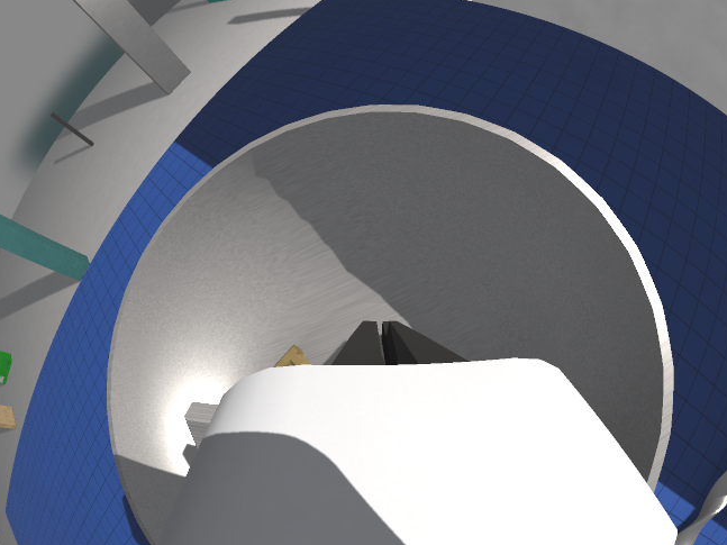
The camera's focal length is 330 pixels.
Of the spot at (474, 5) and the spot at (319, 306), the shallower in depth is the spot at (319, 306).
The distance between the lens and the spot at (515, 55) is 5.7 inches.
The bowl near (380, 251) appears at a camera distance of 4.8 inches.
The spot at (399, 46) appears at a camera distance of 6.7 inches.
Seen from the camera, the spot at (330, 36) lies at a depth of 7.6 inches.
The z-distance from the camera to the spot at (382, 196) is 4.4 inches.
The image puts the spot at (292, 326) at a depth of 5.0 inches.
